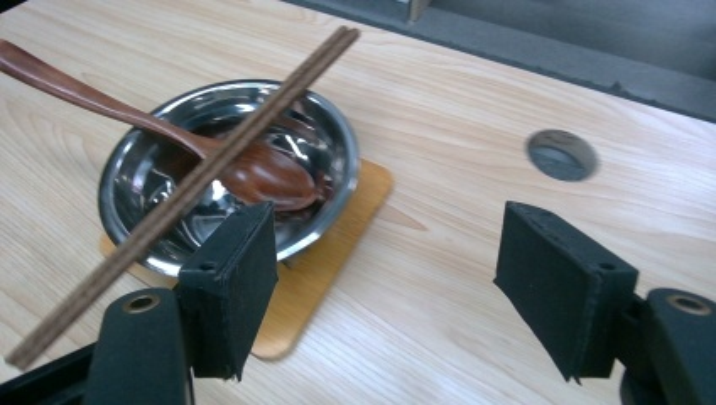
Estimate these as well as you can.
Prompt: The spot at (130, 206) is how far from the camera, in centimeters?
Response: 18.9

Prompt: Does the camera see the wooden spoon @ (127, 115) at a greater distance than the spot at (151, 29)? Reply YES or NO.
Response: NO.

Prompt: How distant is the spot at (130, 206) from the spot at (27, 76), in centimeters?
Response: 8.8

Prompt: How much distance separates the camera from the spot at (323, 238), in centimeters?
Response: 22.1

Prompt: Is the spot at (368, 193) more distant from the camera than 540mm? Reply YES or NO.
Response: NO.

